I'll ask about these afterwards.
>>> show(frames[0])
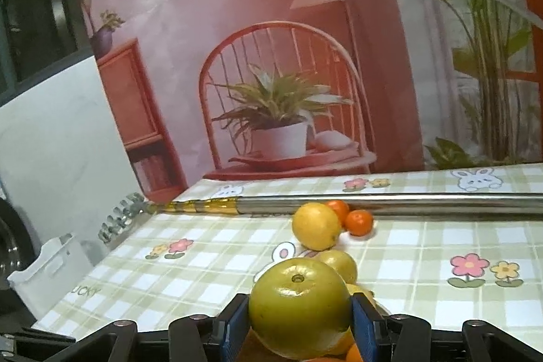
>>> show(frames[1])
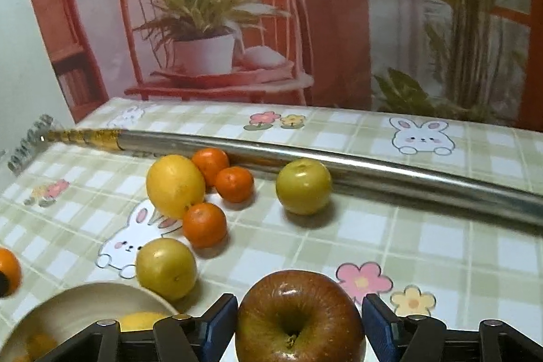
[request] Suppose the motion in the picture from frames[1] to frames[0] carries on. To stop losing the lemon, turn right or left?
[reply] right
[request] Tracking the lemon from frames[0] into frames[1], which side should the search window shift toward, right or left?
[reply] left
